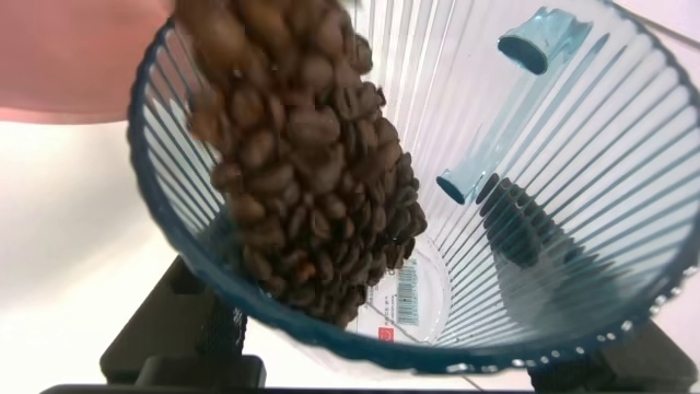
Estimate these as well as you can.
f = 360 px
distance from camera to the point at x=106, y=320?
Around 10.3 inches.
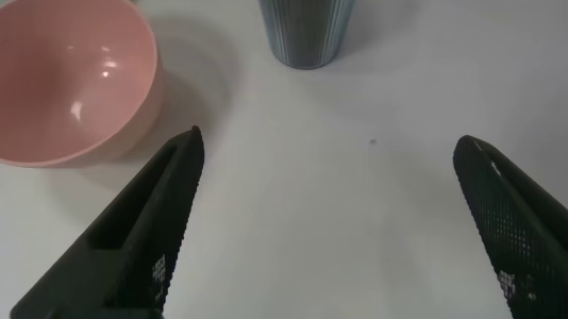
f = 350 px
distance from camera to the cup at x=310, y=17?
Around 10.2 inches.
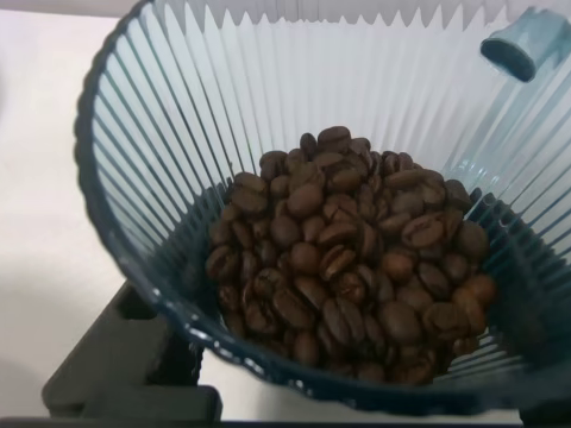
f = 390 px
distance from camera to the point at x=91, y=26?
Around 9.9 inches.
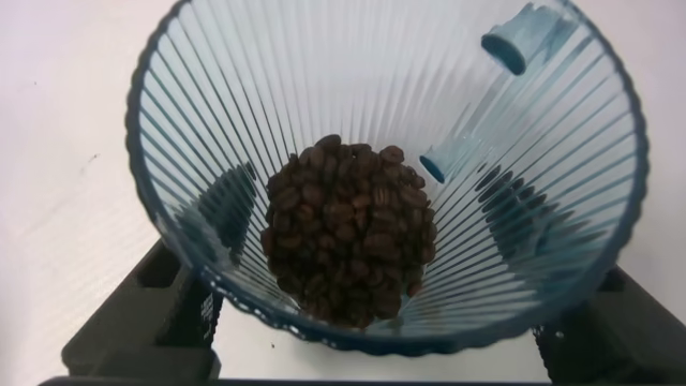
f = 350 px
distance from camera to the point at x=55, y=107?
Around 7.4 inches.
